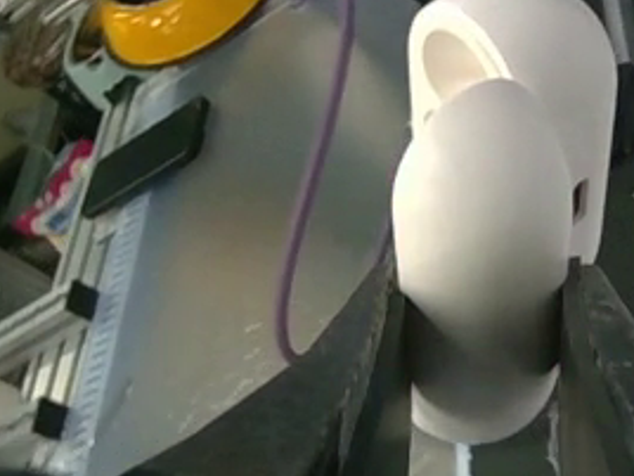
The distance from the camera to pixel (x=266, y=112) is 85.3cm.
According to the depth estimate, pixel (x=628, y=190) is 52.4cm from the camera.
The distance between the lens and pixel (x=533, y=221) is 12.0cm.
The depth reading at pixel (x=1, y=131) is 314.5cm.
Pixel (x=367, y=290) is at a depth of 13.0cm.
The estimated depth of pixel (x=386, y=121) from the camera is 71.9cm.
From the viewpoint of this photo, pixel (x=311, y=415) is 9.1cm away.
